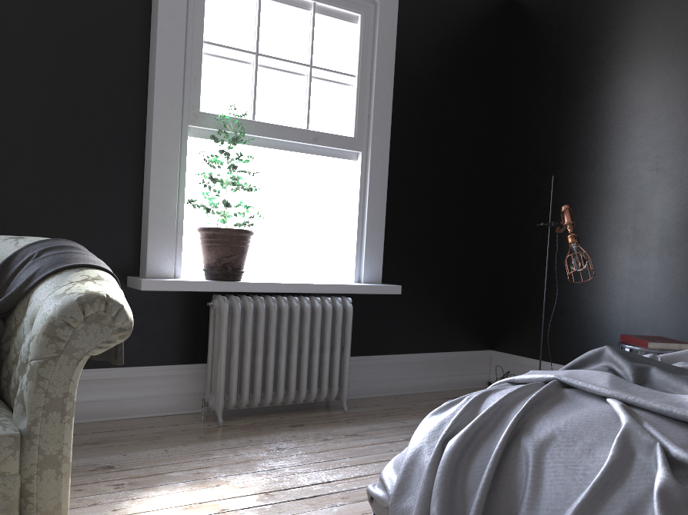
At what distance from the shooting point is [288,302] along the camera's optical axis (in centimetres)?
465

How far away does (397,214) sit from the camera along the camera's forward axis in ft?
18.1

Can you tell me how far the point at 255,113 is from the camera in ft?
15.4

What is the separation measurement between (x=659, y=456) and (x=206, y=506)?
6.20 ft

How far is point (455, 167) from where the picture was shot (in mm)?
5832

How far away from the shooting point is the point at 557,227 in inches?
189

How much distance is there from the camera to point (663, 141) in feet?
16.1

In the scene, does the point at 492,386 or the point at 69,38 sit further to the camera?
the point at 69,38

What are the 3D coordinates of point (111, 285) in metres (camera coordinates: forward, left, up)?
(2.81, 0.96, -0.12)

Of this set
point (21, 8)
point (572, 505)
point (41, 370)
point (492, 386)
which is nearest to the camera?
point (572, 505)

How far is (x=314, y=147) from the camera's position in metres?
4.99

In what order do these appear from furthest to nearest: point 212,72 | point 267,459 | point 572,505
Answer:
point 212,72, point 267,459, point 572,505

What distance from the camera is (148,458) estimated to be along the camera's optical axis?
356 centimetres

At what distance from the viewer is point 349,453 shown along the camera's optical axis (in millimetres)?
3872

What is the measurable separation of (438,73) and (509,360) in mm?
2528

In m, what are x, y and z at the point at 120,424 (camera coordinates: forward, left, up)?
(4.18, 1.38, -1.03)

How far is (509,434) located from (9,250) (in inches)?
91.5

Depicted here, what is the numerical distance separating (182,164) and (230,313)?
3.32 ft

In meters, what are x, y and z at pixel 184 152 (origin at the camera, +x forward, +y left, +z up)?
(4.39, 1.02, 0.67)

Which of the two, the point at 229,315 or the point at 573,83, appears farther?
the point at 573,83

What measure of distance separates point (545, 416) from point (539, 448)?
0.17 m

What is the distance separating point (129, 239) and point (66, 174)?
538 mm

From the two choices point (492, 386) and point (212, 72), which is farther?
point (212, 72)
